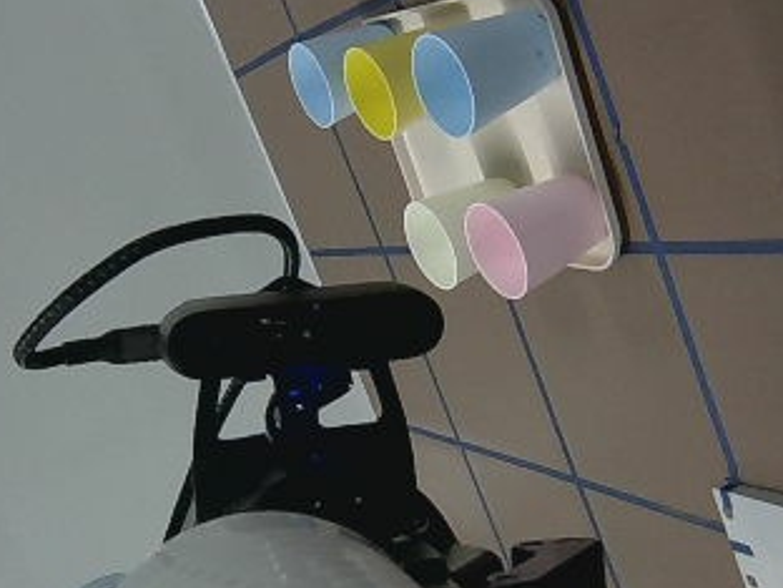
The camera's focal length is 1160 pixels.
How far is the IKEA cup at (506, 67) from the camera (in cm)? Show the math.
True size ≈ 9.8 cm
Opposite edges: (421, 92), (556, 53)
Size in pixels = √((556 - 421)² + (92 - 53)²) = 141 px
Distance from the camera = focal length × true size / size in pixels = 1160 × 9.8 / 141 = 80.6 cm
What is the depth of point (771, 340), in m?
0.754
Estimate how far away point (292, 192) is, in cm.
144.6
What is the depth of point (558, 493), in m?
1.152
